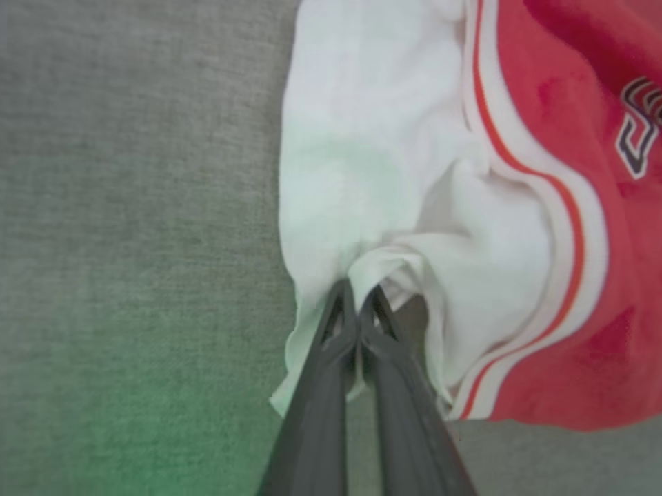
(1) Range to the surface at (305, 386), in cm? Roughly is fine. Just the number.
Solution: 7
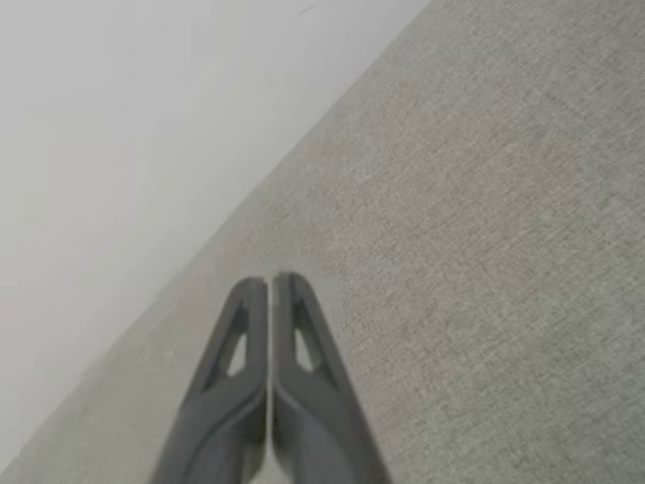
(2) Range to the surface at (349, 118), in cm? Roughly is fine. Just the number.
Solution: 35
